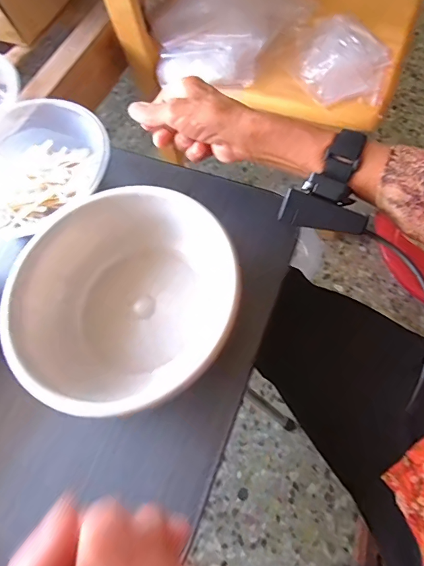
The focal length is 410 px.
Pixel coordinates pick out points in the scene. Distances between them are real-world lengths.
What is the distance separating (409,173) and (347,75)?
344 mm

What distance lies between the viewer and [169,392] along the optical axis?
33.3cm

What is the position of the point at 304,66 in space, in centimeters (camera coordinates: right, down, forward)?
(14.3, -33.8, 58.3)

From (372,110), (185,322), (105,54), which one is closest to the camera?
(185,322)

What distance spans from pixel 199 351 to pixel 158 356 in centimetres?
5.6

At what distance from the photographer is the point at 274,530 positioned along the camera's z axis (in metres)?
0.772

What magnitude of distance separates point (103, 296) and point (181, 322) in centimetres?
8.0

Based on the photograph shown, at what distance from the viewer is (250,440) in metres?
0.827

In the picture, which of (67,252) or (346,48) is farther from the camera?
(346,48)

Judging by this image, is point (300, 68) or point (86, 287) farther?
point (300, 68)

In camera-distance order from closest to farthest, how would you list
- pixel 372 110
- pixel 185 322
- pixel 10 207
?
pixel 185 322 < pixel 10 207 < pixel 372 110

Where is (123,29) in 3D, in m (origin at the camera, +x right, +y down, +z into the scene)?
(-0.131, -0.377, 0.572)

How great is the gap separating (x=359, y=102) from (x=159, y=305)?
40.5 centimetres

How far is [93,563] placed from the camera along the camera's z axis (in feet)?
0.560

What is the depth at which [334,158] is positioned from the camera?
0.316 m

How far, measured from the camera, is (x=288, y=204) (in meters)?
0.328

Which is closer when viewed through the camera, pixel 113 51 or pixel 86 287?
pixel 86 287

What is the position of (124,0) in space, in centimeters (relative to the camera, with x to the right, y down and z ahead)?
(-12.1, -38.9, 52.6)

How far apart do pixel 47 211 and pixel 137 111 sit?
0.144 metres

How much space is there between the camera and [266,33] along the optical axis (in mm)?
599

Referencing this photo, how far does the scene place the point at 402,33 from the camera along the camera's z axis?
58.2 cm

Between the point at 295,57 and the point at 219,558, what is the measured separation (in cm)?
83.1

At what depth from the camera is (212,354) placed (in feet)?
1.123
